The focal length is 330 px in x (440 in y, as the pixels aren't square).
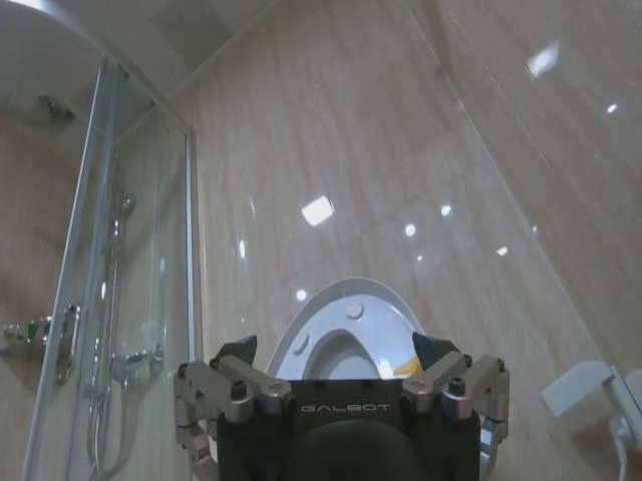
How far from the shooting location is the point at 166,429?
1001 millimetres

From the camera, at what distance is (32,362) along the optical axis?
4.539 ft

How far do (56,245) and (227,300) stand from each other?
1107 mm

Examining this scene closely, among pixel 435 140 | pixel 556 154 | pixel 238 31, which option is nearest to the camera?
pixel 556 154

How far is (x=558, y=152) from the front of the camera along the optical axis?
17.42 inches

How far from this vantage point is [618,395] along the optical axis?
20.86 inches

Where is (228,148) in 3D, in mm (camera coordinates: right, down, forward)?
(-447, -333, 1493)

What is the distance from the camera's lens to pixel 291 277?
1.099 metres

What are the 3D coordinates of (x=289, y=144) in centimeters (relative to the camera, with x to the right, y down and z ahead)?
(-14.8, -30.5, 132.0)

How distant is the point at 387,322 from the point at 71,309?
0.830 meters

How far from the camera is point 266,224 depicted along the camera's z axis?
123.3cm

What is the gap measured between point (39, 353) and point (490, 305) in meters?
1.710

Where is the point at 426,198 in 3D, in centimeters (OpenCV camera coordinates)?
(29.6, -10.4, 96.5)

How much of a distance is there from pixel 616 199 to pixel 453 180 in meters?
0.595

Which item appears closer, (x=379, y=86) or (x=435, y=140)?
(x=435, y=140)

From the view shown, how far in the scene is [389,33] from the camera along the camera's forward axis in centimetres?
125.8

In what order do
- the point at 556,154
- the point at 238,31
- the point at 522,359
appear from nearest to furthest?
the point at 556,154 → the point at 522,359 → the point at 238,31

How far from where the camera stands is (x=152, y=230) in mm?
1256

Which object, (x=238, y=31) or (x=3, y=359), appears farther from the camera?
(x=238, y=31)

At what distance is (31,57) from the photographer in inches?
59.18

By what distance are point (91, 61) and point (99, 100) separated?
0.245 meters

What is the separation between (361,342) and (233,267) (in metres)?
0.757

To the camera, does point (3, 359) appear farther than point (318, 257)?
Yes
